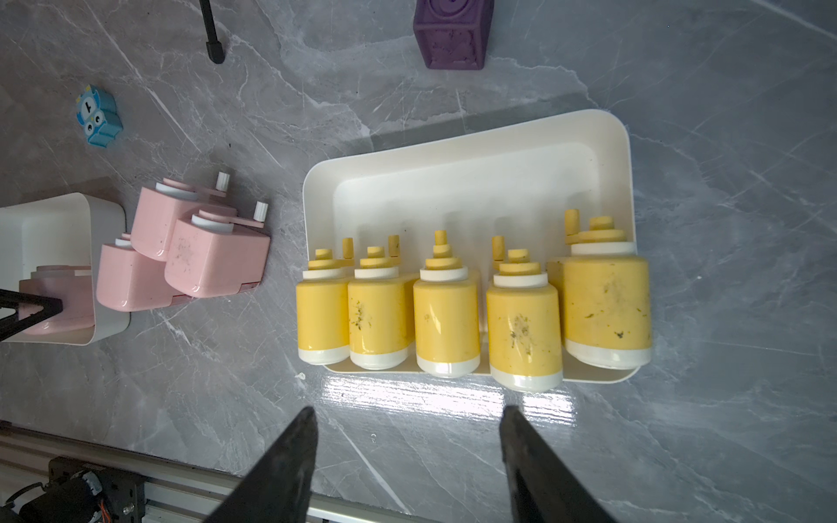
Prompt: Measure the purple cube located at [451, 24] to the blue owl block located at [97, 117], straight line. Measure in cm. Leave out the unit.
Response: 49.8

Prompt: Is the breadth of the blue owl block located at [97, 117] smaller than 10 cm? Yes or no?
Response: yes

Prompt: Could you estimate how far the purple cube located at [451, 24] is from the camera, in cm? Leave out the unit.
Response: 23.0

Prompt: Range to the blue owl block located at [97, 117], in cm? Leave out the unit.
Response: 40.5

